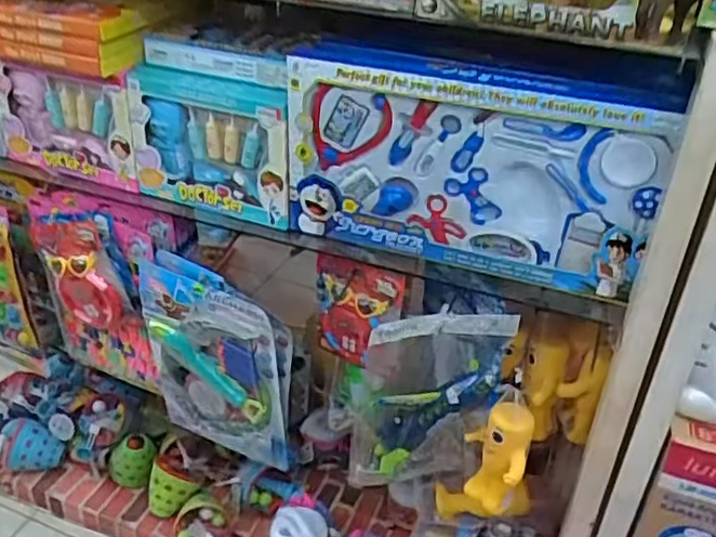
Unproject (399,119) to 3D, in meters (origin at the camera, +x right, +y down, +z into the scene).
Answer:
(0.056, -0.199, 0.951)

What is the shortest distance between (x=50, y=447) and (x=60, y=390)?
135 millimetres

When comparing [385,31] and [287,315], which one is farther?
[287,315]

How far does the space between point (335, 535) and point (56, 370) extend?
78.7 centimetres

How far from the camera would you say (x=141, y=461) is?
1618 mm

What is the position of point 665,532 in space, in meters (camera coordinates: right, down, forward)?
(0.440, 0.377, 1.018)

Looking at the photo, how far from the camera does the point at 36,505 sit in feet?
5.49

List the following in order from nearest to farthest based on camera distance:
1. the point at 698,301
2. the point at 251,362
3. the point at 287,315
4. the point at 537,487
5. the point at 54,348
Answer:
the point at 698,301 → the point at 251,362 → the point at 537,487 → the point at 54,348 → the point at 287,315

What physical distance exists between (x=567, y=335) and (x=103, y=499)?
1115mm

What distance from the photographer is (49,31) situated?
1047mm

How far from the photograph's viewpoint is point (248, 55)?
40.21 inches

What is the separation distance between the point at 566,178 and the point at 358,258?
341mm

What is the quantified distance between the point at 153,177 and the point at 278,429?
19.23 inches

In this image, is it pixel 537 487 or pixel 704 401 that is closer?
pixel 704 401

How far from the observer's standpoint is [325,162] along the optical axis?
1029 millimetres

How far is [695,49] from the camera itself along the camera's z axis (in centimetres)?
72.4

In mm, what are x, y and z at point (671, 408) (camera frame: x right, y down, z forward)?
(422, 189, 959)

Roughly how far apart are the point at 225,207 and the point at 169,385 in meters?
0.42

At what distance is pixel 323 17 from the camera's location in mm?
963

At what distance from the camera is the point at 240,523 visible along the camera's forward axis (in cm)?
158.2

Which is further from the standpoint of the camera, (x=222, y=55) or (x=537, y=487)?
(x=537, y=487)

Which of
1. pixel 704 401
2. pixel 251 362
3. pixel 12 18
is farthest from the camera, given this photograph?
pixel 251 362

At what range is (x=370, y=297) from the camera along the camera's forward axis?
1206 mm
